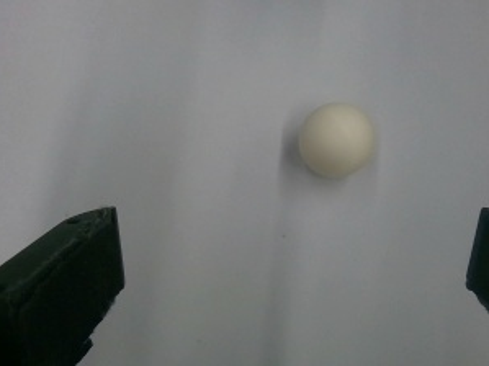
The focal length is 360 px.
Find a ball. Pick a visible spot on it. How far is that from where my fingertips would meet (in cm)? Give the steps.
Where the fingertips would meet: pixel (293, 219), depth ≈ 11.4 cm
Ball: pixel (336, 141), depth ≈ 17.7 cm
Ahead = object depth - fingertip depth = 17.7 - 11.4 = 6.3 cm
Right of the fingertips ≈ 2.7 cm
Down from the fingertips ≈ -3.5 cm
Straight-line distance = sqrt(ahead^2 + right^2 + down^2) = sqrt(6.3^2 + 2.7^2 + (-3.5)^2) = 7.7 cm
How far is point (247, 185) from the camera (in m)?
0.212
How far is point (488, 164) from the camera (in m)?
0.214
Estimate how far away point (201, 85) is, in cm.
22.5
